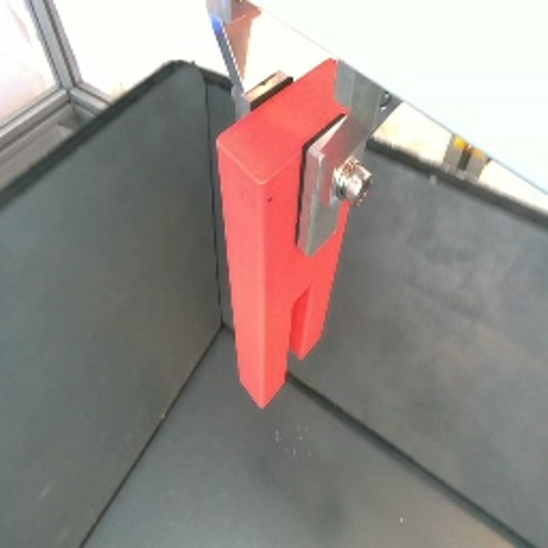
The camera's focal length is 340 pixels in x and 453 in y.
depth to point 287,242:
15 cm
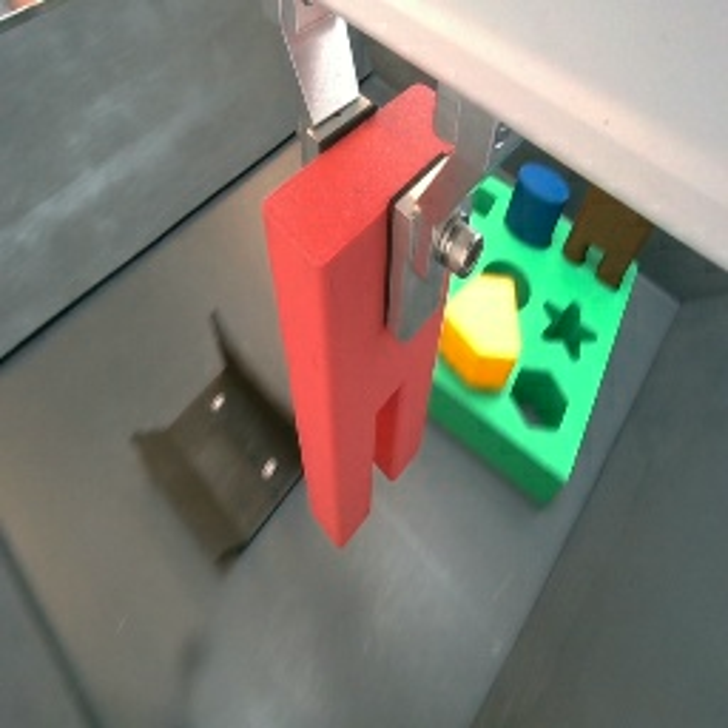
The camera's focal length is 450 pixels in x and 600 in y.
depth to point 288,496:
41 cm
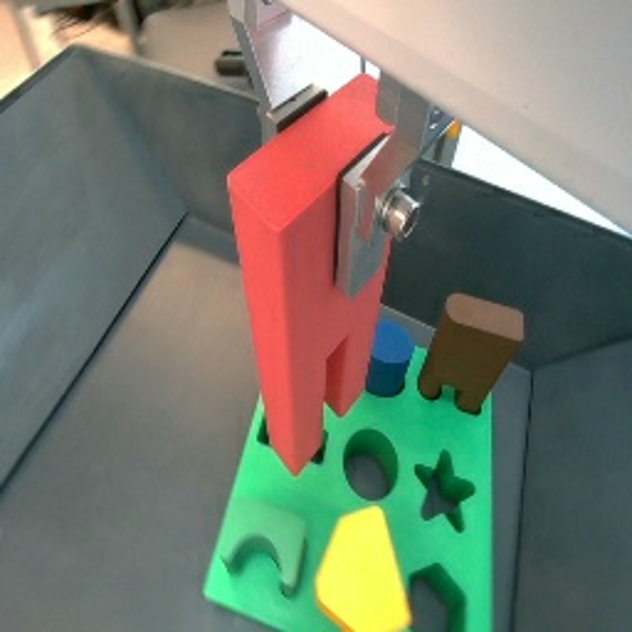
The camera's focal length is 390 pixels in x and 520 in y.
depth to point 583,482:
36 cm
